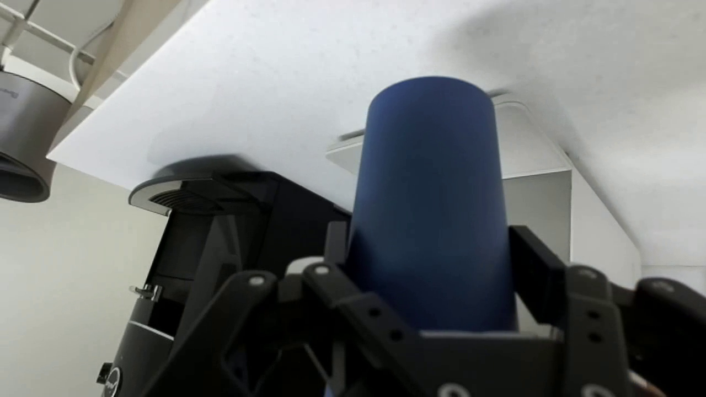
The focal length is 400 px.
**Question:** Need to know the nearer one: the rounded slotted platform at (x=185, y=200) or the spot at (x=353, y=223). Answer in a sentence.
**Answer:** Between the rounded slotted platform at (x=185, y=200) and the spot at (x=353, y=223), the one more in the foreground is the spot at (x=353, y=223).

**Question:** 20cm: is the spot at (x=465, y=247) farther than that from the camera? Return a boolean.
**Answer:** false

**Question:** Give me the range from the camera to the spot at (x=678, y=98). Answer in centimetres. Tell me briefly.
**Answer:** The depth of the spot at (x=678, y=98) is 24.6cm.

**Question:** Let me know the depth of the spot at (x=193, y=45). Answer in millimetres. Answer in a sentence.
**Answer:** Along the camera's viewing axis, the spot at (x=193, y=45) is 293mm out.

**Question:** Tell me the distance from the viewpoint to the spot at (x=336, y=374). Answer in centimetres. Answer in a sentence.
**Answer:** The range from the camera to the spot at (x=336, y=374) is 10.5cm.

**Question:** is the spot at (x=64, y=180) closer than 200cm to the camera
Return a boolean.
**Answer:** true

